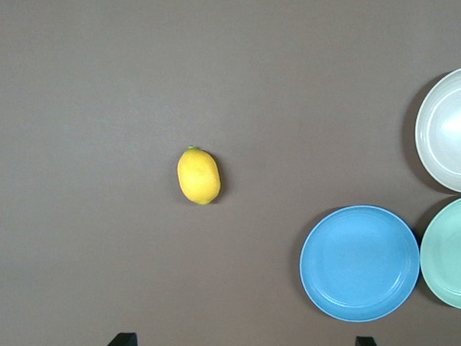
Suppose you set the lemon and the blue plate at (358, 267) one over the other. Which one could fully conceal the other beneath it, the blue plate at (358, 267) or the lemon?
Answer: the blue plate
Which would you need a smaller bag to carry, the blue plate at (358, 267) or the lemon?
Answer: the lemon
